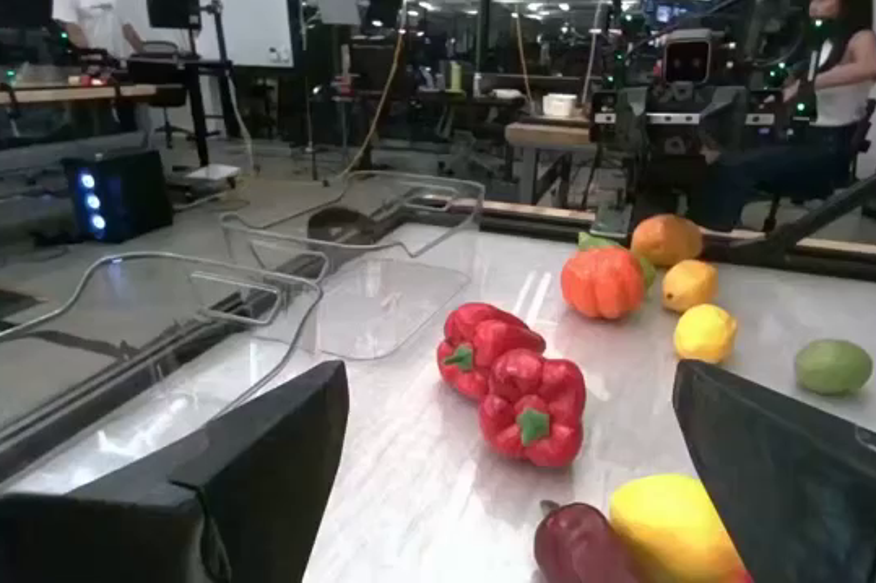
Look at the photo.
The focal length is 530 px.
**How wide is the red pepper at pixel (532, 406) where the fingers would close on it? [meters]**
Something like 0.059 meters.

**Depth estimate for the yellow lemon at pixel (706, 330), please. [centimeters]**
About 44.0 centimeters.

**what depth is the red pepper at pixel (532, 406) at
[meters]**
Its depth is about 0.324 meters.

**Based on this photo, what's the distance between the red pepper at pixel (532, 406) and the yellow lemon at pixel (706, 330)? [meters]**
Roughly 0.202 meters in a straight line.

